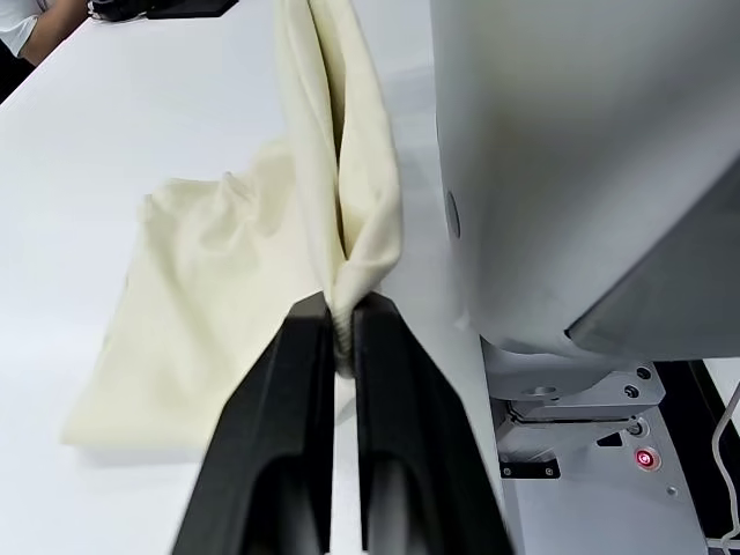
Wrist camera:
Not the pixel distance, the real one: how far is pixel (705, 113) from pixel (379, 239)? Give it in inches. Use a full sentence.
The vector from pixel (705, 113) to pixel (379, 239) has a length of 3.0 inches.
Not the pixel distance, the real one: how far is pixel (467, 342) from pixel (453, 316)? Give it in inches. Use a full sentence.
The vector from pixel (467, 342) to pixel (453, 316) has a length of 0.8 inches.
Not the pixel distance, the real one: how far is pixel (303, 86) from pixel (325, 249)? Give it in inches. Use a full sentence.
The vector from pixel (303, 86) to pixel (325, 249) has a length of 2.3 inches.
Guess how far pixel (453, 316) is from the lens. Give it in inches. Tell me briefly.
The image puts pixel (453, 316) at a depth of 8.9 inches.
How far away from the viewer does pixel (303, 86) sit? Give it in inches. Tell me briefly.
The z-distance from the camera to pixel (303, 86) is 4.3 inches.
